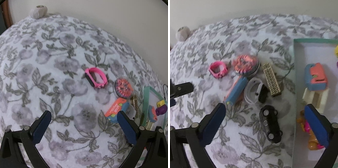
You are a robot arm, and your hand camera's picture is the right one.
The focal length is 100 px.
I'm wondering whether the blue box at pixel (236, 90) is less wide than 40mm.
yes
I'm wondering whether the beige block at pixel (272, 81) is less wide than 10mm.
no
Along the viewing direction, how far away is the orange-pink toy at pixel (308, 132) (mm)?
130mm
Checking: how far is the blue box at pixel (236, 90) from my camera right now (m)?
0.199m
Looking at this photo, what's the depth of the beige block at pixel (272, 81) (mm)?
213mm
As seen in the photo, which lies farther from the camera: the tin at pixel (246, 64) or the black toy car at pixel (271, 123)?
the tin
